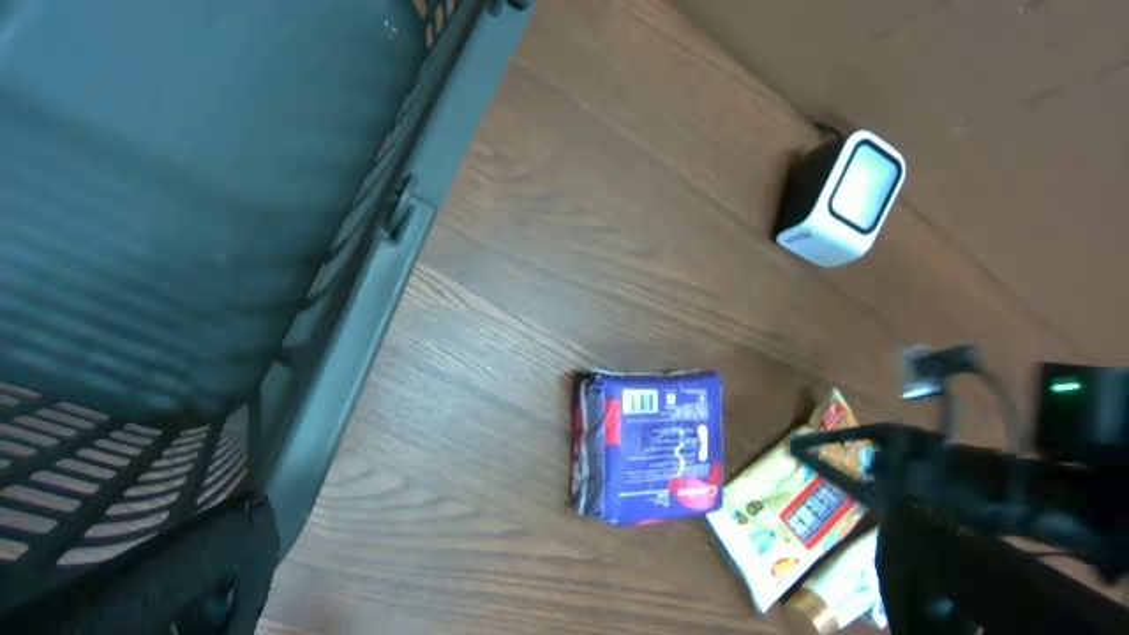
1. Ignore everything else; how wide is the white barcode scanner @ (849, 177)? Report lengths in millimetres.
Close to 111 mm.
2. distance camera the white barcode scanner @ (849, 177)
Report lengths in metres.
0.574 m or so.
